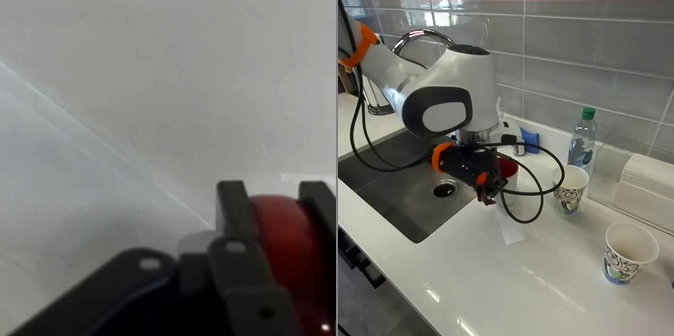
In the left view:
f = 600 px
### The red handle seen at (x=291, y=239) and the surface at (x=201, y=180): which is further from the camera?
The surface at (x=201, y=180) is further away.

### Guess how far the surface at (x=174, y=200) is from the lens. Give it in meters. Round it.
The camera is 0.22 meters from the surface at (x=174, y=200).

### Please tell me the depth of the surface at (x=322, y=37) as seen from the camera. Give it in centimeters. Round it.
20 centimeters from the camera.

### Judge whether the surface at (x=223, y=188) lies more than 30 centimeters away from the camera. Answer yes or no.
no

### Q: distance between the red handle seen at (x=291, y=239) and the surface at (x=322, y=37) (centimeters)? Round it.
9 centimeters or so.

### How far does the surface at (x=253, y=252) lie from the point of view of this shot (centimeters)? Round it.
Maybe 13 centimeters.

